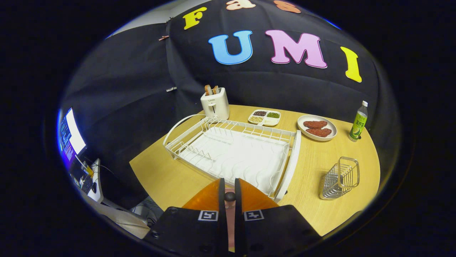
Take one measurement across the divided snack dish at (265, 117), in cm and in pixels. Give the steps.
Physical size ~ 15.1 cm
Edge pixels: (249, 115), (279, 119)
Size in the image = sqrt((279 - 249)**2 + (119 - 115)**2) = 30 px
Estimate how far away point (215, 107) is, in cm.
53.6
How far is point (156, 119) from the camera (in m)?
0.815
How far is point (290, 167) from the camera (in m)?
0.175
